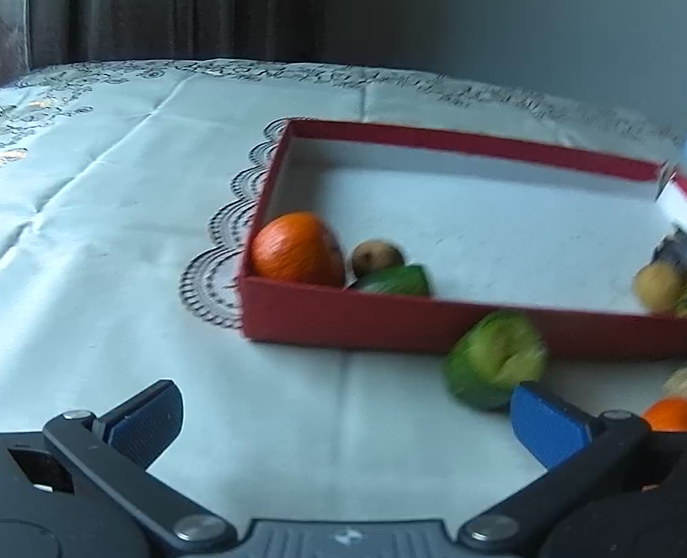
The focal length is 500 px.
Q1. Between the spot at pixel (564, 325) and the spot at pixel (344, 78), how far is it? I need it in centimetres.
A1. approximately 45.4cm

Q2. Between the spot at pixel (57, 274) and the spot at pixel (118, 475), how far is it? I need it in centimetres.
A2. approximately 19.8cm

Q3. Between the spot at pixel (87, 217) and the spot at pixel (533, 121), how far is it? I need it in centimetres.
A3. approximately 46.0cm

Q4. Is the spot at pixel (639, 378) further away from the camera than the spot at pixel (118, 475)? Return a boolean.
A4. true

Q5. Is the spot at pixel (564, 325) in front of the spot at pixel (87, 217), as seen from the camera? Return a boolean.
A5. true

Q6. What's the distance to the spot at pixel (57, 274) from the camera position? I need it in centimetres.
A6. approximately 23.2cm

